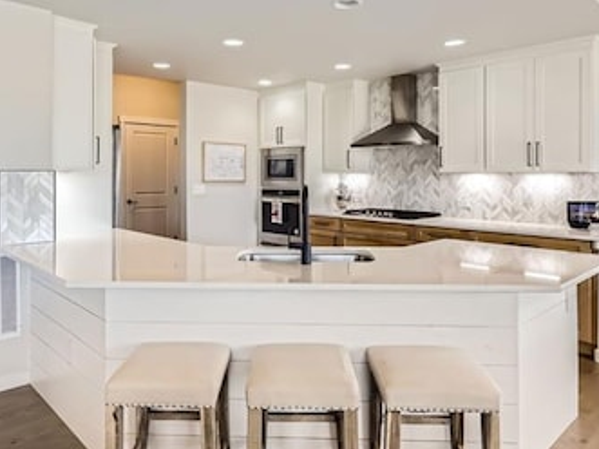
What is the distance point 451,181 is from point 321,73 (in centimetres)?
167

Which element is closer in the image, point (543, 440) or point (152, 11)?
point (543, 440)

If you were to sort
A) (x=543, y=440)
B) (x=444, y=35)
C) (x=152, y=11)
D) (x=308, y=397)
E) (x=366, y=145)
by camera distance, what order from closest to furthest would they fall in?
(x=308, y=397) < (x=543, y=440) < (x=152, y=11) < (x=444, y=35) < (x=366, y=145)

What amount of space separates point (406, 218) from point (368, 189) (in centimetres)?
84

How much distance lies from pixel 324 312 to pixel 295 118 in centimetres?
365

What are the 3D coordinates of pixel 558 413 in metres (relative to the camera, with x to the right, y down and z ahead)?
(1.25, 0.91, 2.58)

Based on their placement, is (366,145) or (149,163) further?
(149,163)

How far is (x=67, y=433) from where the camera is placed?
253cm

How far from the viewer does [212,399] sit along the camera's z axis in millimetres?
1789

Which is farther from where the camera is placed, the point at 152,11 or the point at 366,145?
the point at 366,145

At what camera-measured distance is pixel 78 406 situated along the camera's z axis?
8.11ft

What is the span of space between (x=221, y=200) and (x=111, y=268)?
11.0ft

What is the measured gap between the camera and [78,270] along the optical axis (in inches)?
85.4

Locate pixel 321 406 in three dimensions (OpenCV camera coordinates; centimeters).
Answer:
(7, 61, 175)

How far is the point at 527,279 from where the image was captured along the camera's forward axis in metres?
2.08

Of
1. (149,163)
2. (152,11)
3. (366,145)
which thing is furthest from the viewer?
(149,163)

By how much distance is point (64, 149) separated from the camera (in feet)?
11.0

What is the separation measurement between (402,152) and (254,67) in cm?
182

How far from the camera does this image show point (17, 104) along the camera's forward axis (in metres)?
2.89

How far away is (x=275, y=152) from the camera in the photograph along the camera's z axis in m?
5.66

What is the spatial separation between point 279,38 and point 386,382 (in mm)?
2687

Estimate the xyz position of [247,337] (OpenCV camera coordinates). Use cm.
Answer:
(-23, 48, 219)

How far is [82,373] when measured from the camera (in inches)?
95.4
